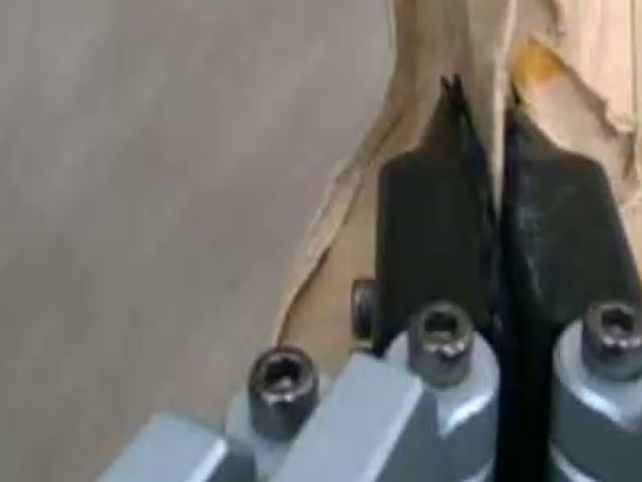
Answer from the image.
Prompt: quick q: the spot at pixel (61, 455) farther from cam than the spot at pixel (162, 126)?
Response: No

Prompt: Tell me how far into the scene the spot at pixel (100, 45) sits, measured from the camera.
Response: 0.352 metres

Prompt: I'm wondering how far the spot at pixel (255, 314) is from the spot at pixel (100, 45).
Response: 0.113 metres

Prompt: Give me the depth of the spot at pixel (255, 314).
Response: 0.336 metres

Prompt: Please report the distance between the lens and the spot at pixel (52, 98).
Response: 0.334 metres

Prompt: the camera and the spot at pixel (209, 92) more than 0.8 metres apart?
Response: No

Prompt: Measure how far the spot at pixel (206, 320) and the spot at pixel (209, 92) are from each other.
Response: 0.084 metres

